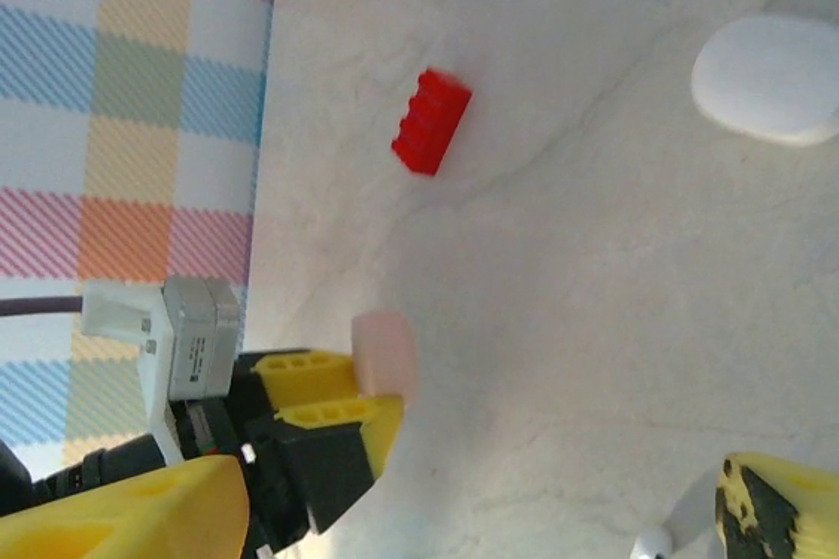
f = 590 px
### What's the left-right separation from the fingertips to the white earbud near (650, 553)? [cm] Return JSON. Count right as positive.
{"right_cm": 7.3}

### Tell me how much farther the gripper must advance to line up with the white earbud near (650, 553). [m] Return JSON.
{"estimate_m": 0.097}

